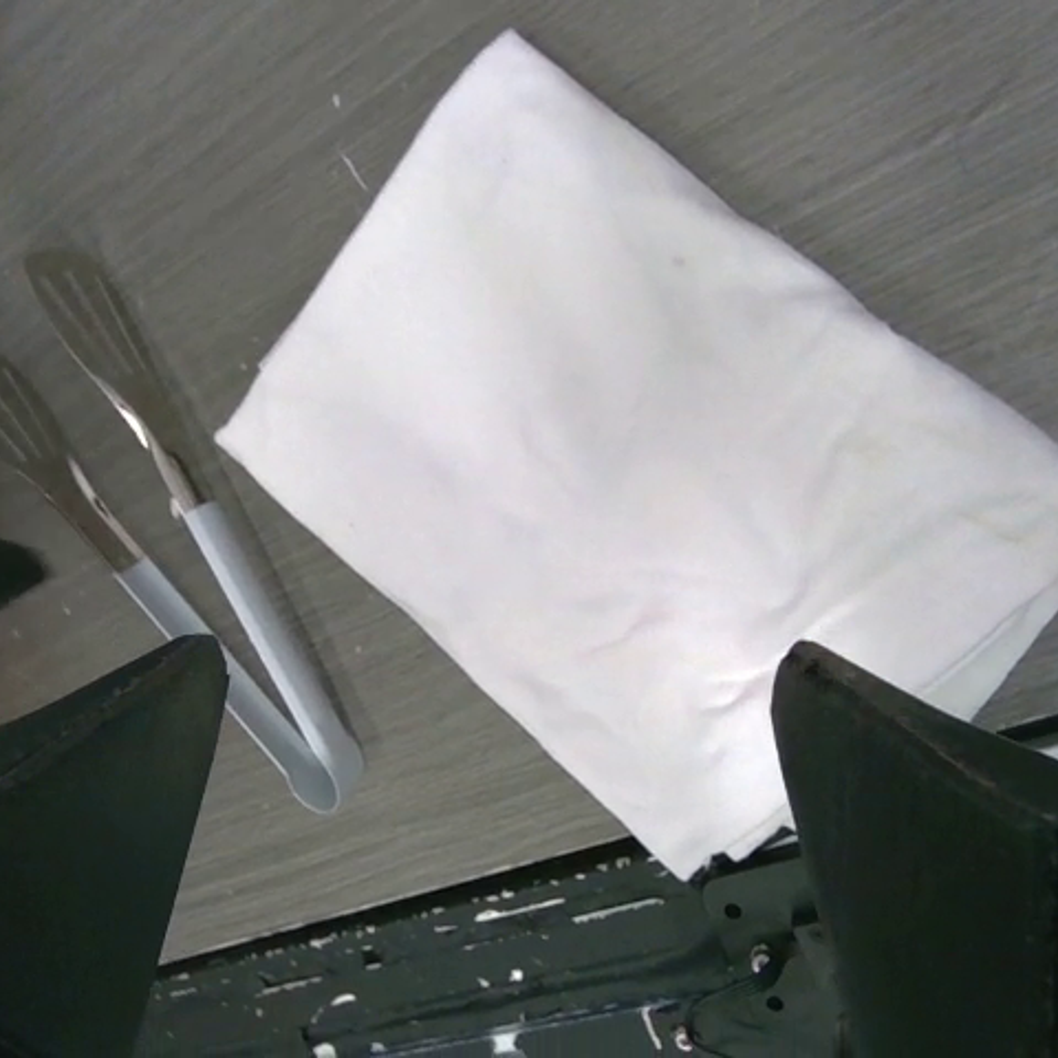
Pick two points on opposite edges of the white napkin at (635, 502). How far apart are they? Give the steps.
Real span: about 18.3 cm
Edges: (485, 689), (821, 272)
Span in the image = sqrt((821 - 485)^2 + (689 - 272)^2) = 536 px
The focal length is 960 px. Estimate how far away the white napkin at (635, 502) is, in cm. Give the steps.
Distance = focal length * real span / span in the image = 960 * 18.3 / 536 = 32.8 cm
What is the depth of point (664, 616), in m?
0.321
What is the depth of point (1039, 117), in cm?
27.2
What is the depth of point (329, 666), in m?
0.391
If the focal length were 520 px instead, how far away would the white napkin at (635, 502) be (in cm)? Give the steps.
Distance = focal length * real span / span in the image = 520 * 18.3 / 536 = 17.8 cm
